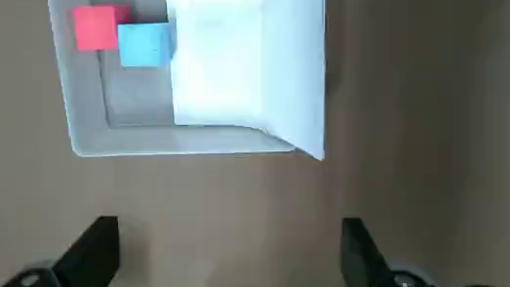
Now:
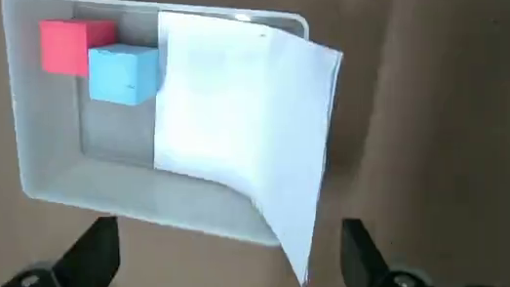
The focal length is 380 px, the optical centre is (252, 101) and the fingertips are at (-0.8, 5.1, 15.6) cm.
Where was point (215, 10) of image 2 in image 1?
out of view
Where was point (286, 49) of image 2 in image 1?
out of view
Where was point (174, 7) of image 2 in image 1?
out of view
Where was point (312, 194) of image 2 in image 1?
[318, 99]
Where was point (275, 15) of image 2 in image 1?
out of view
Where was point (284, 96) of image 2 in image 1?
[281, 33]
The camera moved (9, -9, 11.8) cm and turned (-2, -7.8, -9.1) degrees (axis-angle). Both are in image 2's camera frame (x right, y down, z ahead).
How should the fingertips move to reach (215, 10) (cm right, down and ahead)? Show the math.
In image 1: out of view, so can't triangulate
Depth ≈ 35.0 cm
Right of the camera = (x - centre x) · depth / focal length = (215 - 252) · 35.0 / 380 = -3.4 cm
Down from the camera = (y - centre y) · depth / focal length = (10 - 101) · 35.0 / 380 = -8.4 cm
From the fingertips = (right, down, depth) - fingertips = (-3.4, -8.4, 35.0) - (-0.8, 5.1, 15.6) = (-2.6, -13.5, 19.4) cm
Would the fingertips close on that exact spot? no
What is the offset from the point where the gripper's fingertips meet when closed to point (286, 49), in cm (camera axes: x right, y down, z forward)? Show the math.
In image 1: out of view, so can't triangulate
Depth ≈ 39.3 cm
Right of the camera = (x - centre x) · depth / focal length = (286 - 252) · 39.3 / 380 = 3.5 cm
Down from the camera = (y - centre y) · depth / focal length = (49 - 101) · 39.3 / 380 = -5.4 cm
From the fingertips = (right, down, depth) - fingertips = (3.5, -5.4, 39.3) - (-0.8, 5.1, 15.6) = (4.3, -10.5, 23.7) cm
Would the fingertips close on that exact spot? no
